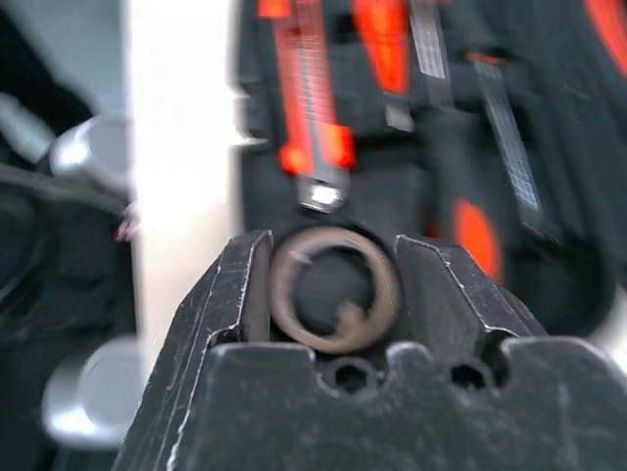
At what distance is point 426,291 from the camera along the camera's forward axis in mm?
89

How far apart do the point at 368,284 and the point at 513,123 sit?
0.298 ft

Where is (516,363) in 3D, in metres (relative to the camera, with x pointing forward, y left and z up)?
(0.060, -0.033, -0.021)

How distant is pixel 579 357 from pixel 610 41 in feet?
0.533

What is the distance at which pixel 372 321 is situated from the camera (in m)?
0.153

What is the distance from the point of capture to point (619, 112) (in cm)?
14.9

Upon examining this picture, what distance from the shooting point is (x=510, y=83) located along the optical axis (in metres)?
0.163

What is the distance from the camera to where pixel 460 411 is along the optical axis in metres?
0.053

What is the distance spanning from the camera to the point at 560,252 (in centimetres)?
14.4

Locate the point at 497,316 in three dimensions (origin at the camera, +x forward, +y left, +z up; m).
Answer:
(0.066, -0.033, -0.014)

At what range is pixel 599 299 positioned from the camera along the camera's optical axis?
0.451 feet

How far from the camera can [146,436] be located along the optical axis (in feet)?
0.201

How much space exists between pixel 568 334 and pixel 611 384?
98 millimetres

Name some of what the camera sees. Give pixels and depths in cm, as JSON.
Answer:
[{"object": "tape roll", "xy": [332, 290], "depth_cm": 16.1}]

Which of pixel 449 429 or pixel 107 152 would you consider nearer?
pixel 449 429

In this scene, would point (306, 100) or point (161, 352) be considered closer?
point (161, 352)

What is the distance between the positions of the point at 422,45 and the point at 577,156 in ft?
0.283
